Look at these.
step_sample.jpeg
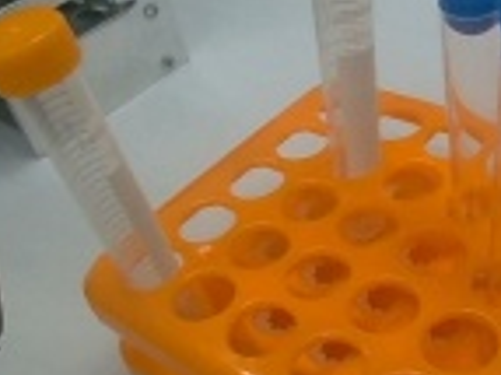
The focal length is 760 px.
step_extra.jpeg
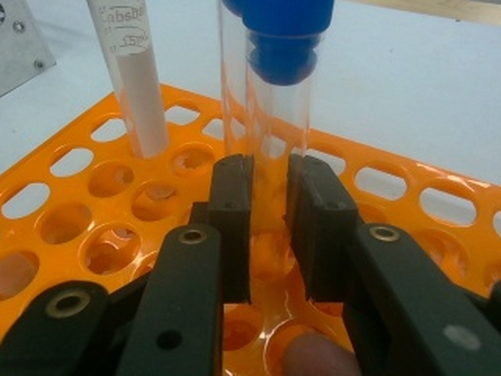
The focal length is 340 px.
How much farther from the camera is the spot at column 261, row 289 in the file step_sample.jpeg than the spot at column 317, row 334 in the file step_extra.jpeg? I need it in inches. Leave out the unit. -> 4.9
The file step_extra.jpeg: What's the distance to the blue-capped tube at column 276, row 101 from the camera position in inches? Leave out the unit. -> 2.3
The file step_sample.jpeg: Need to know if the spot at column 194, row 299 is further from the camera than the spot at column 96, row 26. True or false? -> false
